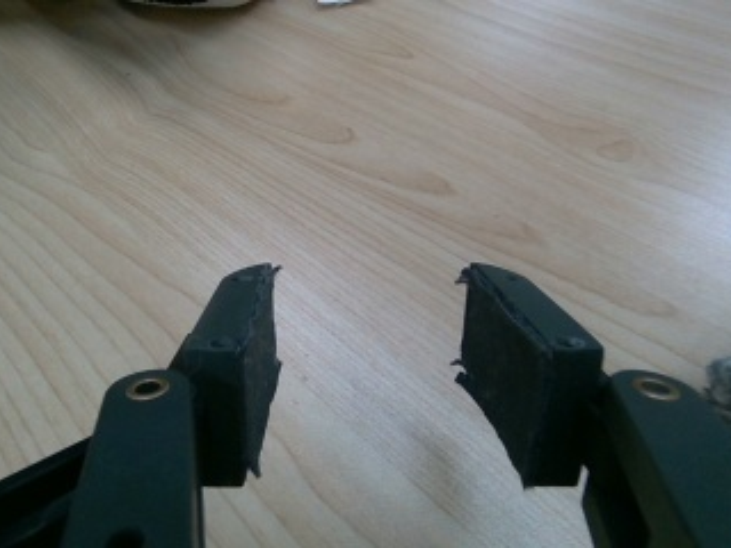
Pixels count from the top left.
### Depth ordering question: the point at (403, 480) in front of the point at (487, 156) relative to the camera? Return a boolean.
True

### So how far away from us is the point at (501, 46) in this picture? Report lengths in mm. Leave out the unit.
247

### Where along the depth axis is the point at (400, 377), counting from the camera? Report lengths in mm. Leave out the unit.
152

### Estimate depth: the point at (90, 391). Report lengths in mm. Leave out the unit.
152

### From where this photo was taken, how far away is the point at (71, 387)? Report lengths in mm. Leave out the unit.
153

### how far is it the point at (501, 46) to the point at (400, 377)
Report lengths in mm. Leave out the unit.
181

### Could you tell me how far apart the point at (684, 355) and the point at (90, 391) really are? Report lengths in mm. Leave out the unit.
182

